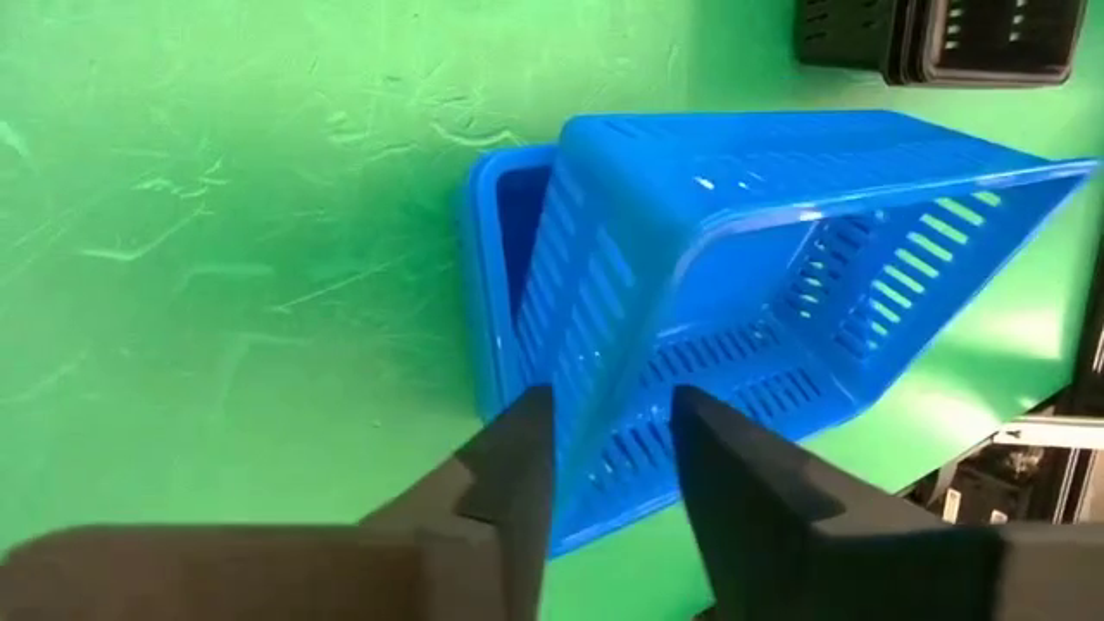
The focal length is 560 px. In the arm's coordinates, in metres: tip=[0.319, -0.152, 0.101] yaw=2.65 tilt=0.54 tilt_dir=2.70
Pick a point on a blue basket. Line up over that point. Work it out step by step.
Blue basket: pixel (749, 261)
Spot straight below the gripper: (581, 395)
Error right in the picture ≈ 0.114 m
Error up in the picture ≈ 0.005 m
Picture right, in the arm's axes = (cos(yaw), sin(yaw)) = (cos(2.65), sin(2.65)) = (-0.882, 0.472)
Picture up, in the arm's axes = (-sin(yaw), cos(yaw)) = (-0.472, -0.882)
Move = error right * picture right + error up * picture up = 0.114 * (-0.882, 0.472) + 0.005 * (-0.472, -0.882) = (-0.103, 0.049) m
Target = tip + move = (0.319, -0.152) + (-0.103, 0.049) = (0.216, -0.103) m
Distance to move = sqrt((-0.103)^2 + 0.049^2) = 0.114 m
Lined up already (within 0.02 m)? 0.114 >= 0.02, so no
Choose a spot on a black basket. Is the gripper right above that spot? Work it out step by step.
Black basket: pixel (928, 42)
Spot straight below the gripper: (581, 395)
Error right in the picture ≈ 0.157 m
Error up in the picture ≈ 0.082 m
Picture right, in the arm's axes = (cos(yaw), sin(yaw)) = (cos(2.65), sin(2.65)) = (-0.882, 0.472)
Picture up, in the arm's axes = (-sin(yaw), cos(yaw)) = (-0.472, -0.882)
Move = error right * picture right + error up * picture up = 0.157 * (-0.882, 0.472) + 0.082 * (-0.472, -0.882) = (-0.177, 0.002) m
Target = tip + move = (0.319, -0.152) + (-0.177, 0.002) = (0.142, -0.150) m
Distance to move = sqrt((-0.177)^2 + 0.002^2) = 0.177 m
Lined up (within 0.02 m)? 0.177 >= 0.02, so no
